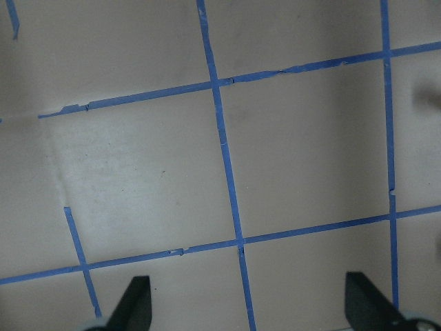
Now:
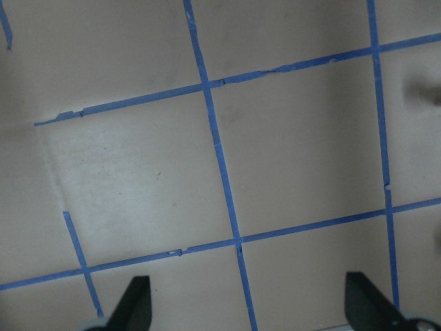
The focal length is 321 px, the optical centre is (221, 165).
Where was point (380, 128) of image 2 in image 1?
[388, 133]
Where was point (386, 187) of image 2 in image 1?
[390, 192]
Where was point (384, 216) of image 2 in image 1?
[388, 221]
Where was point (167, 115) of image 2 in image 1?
[174, 112]
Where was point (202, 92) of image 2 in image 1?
[210, 90]
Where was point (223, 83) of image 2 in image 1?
[233, 81]
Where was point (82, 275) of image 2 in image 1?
[81, 272]
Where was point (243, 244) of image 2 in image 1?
[245, 245]
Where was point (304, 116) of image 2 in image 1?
[312, 118]
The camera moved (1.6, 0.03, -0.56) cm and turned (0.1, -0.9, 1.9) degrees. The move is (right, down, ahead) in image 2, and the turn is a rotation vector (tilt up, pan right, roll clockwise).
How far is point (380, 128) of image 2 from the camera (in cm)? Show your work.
In image 1: (388, 133)
Lens distortion: small
Without the rotation = (388, 133) rotated by (-0.1, 0.9, -1.9) degrees = (393, 128)
Shift in x = 393 - 380 = 13 px
Pixels from centre = 393 - 221 = 172 px
Depth = (focal length * move right - pixels from centre * move ahead) / shift = (321 * 1.6 - 172 * (-0.56)) / 13 = (513.6 - (-96.32)) / 13 = 609.92 / 13 = 46.9 cm
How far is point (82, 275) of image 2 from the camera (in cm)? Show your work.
In image 1: (81, 272)
Lens distortion: small
Without the rotation = (81, 272) rotated by (-0.1, 0.9, -1.9) degrees = (90, 276)
Shift in x = 90 - 82 = 8 px, too small to triangulate
Depth by eye: about 51.2 cm
